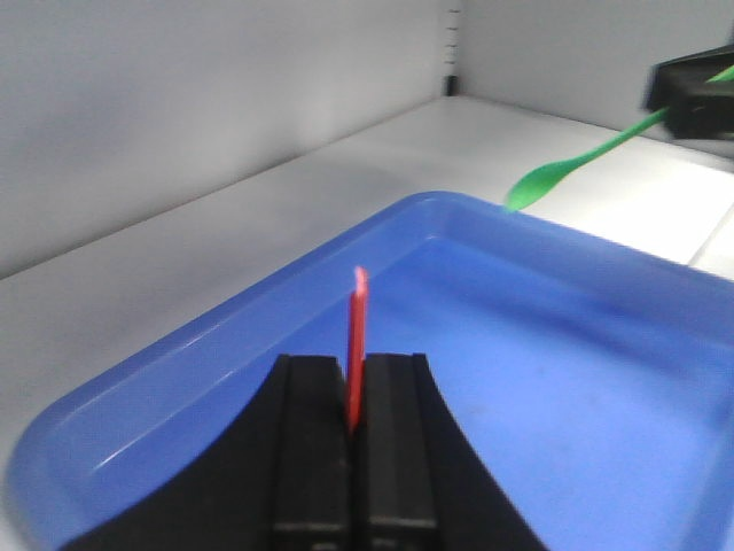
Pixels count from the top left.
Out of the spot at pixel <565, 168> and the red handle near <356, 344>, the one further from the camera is the spot at pixel <565, 168>.
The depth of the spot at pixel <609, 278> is 0.354 m.
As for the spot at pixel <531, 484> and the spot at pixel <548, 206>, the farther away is the spot at pixel <548, 206>.
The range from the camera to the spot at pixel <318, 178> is 0.560 m.
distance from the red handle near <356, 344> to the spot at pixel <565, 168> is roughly 0.224 m
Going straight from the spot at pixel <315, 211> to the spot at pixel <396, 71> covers 0.244 m.
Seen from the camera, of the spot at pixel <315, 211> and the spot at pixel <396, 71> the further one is the spot at pixel <396, 71>.
